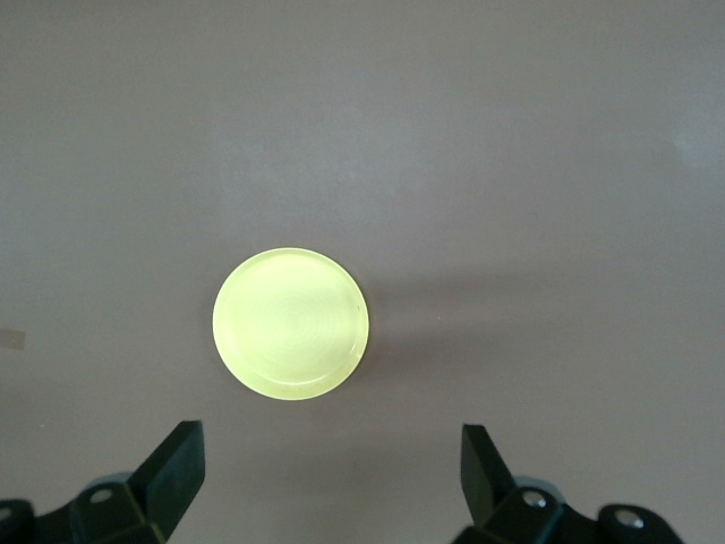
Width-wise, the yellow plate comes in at 18.6 cm.
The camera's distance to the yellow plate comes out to 53.4 cm.
